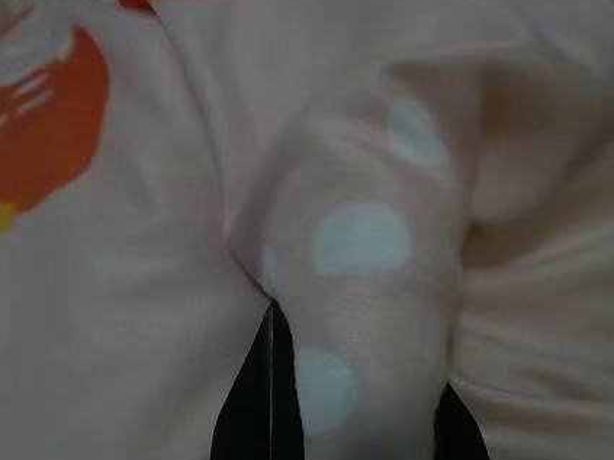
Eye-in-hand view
how far between the point at [379, 298] and the point at [277, 187]
(Unit: m)
Answer:
0.03 metres
Estimate the extra distance from the camera to the point at [182, 286] compared with the point at [420, 350]. (Unit: m)
Answer:
0.03 metres
What's the distance to the point at [32, 452] from the camera position? (Unit: m)
Answer:
0.10 metres
